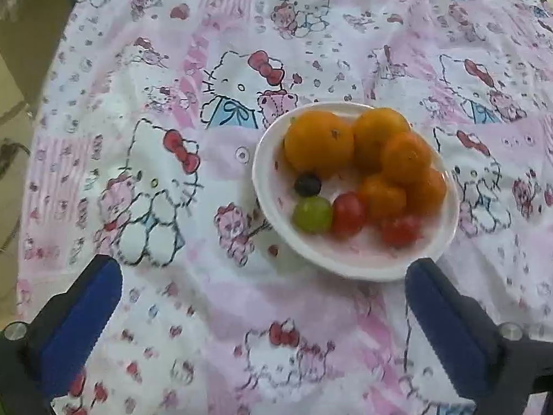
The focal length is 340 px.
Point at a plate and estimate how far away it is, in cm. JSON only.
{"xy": [362, 257], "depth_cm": 26.3}
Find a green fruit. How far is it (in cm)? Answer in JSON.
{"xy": [313, 213], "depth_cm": 26.7}
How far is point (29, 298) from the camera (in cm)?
24.6
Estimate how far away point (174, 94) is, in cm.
33.6
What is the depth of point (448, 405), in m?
0.180
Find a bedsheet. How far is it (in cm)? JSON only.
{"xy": [237, 361], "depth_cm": 20.7}
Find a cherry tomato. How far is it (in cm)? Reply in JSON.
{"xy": [349, 210], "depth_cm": 27.0}
